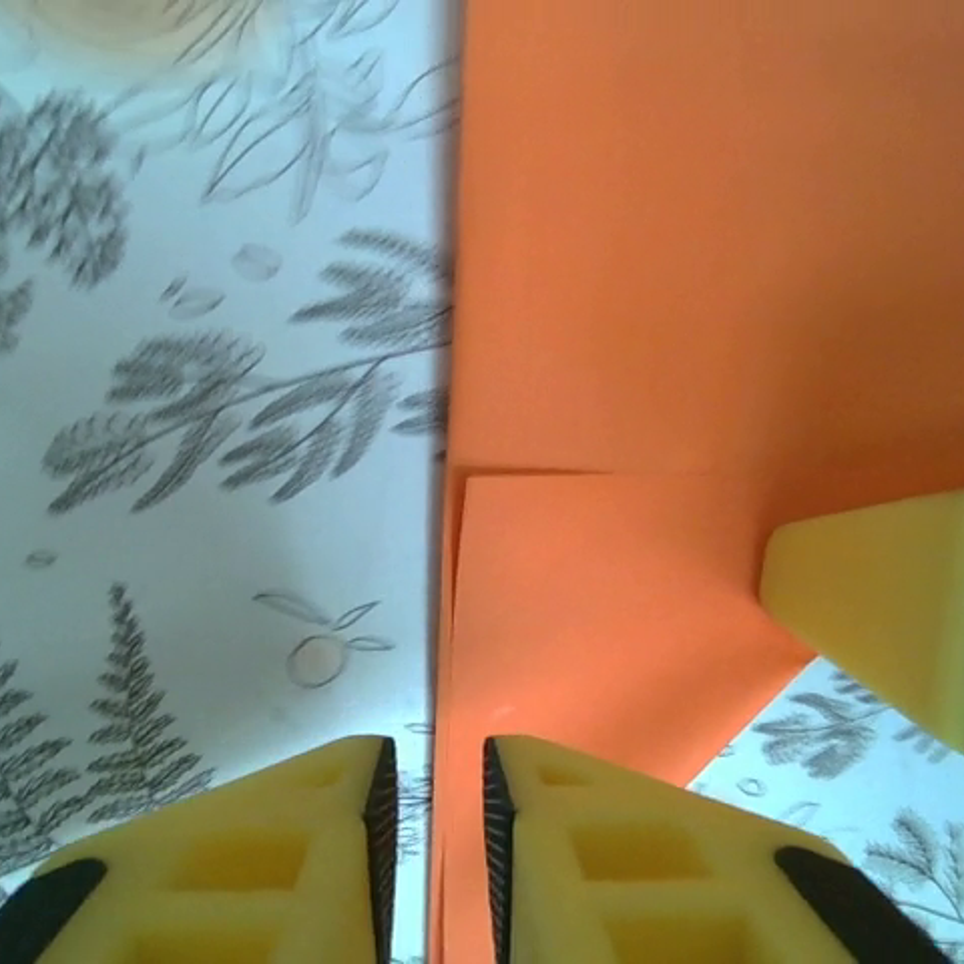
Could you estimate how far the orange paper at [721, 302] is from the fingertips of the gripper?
0.09 metres.
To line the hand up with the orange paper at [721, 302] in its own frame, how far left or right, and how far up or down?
Right: 0.05 metres; up: 0.04 metres.
